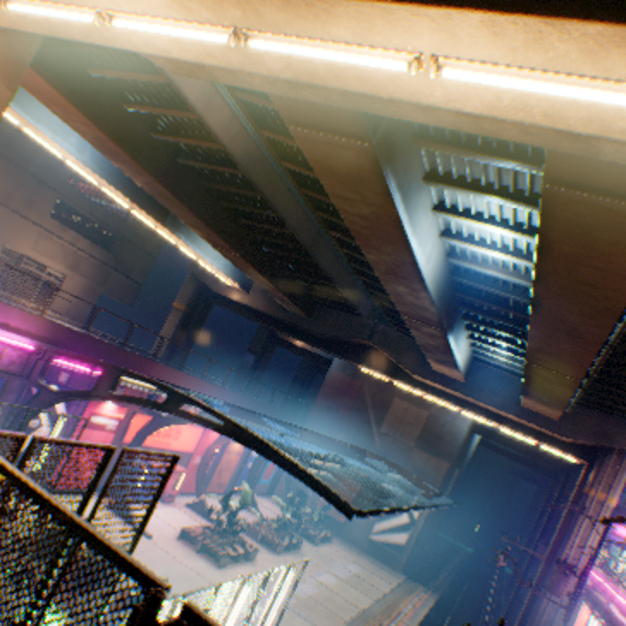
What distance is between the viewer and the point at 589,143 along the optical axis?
7.14 meters

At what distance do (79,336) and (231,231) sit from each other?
9108mm

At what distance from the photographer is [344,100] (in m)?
8.63

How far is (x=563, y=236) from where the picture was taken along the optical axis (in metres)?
11.5

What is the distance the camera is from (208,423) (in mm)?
16635

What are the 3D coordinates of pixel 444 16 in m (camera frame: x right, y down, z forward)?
(1.19, -2.70, 5.32)

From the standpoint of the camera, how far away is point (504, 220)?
15.5 metres

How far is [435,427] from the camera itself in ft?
143

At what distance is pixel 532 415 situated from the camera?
3226 cm

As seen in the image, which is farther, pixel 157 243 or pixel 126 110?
pixel 157 243

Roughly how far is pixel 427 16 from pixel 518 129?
2639 mm

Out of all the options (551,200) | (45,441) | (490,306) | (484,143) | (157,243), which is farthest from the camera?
(157,243)

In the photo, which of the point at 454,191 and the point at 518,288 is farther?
the point at 518,288

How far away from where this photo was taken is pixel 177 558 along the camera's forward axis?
75.8ft

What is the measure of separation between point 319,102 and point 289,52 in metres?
2.38

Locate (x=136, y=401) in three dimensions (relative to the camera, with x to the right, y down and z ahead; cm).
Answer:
(-587, 297, 1774)

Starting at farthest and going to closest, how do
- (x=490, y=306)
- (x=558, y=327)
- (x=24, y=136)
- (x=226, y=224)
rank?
(x=24, y=136)
(x=226, y=224)
(x=490, y=306)
(x=558, y=327)

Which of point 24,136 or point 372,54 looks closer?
point 372,54

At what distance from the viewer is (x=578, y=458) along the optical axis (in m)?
32.1

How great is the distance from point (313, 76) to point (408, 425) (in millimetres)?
39842

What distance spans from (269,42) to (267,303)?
1317 inches

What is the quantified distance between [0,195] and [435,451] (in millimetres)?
37441

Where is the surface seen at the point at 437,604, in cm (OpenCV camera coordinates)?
(925, 2190, 4050)
